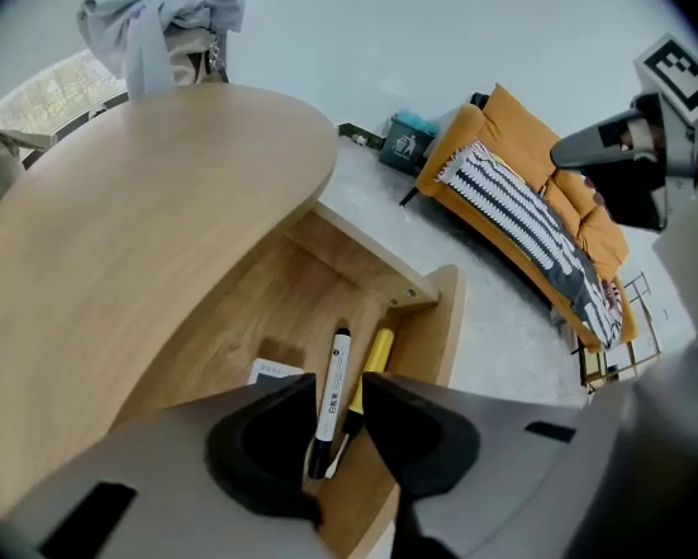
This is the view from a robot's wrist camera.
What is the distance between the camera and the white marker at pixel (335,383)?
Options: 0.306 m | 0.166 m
0.166 m
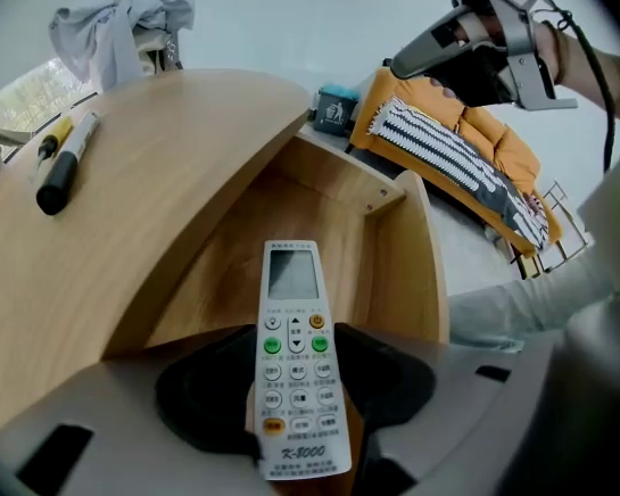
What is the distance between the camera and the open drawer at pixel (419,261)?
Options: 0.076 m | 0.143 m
0.143 m
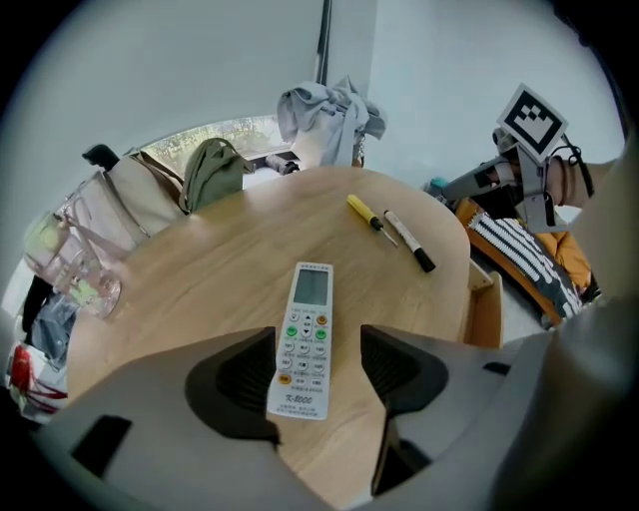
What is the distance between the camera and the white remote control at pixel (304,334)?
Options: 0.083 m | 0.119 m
0.119 m
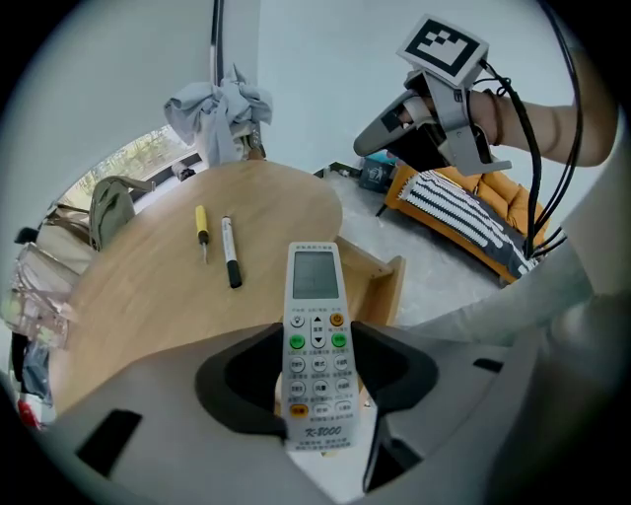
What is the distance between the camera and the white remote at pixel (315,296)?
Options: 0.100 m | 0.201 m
0.100 m
